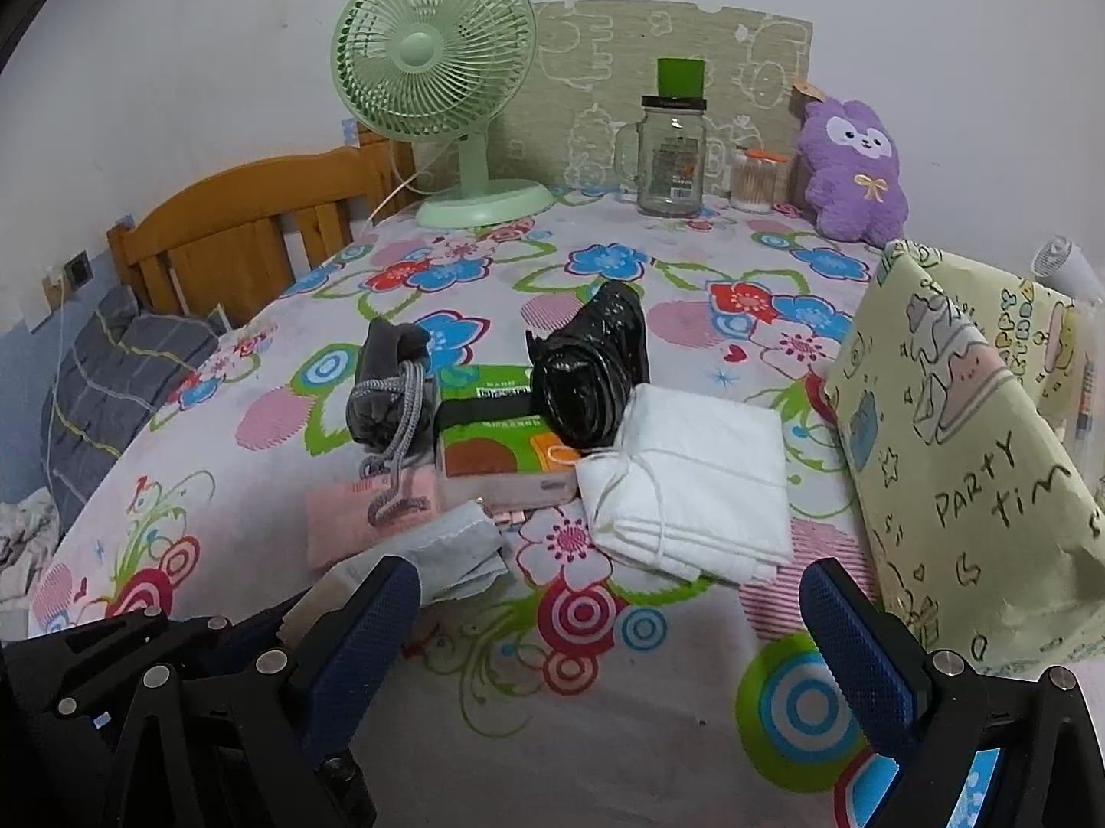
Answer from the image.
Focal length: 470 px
Along the image's vertical axis, the green fan is displaced from the yellow-papered box at pixel (993,506) in this direction: up.
Compared with the green fan, the white cloth at pixel (687,497) is, in distance from the camera, closer.
With the yellow-papered box at pixel (993,506) as reference, camera depth of the green fan: farther.
Vertical direction in the photo, the green fan to the white cloth at pixel (687,497): down.
Left/right direction to push the yellow-papered box at pixel (993,506) to the white cloth at pixel (687,497): left.
Since the green fan won't move, the white cloth at pixel (687,497) must go to the left in the image to meet it.
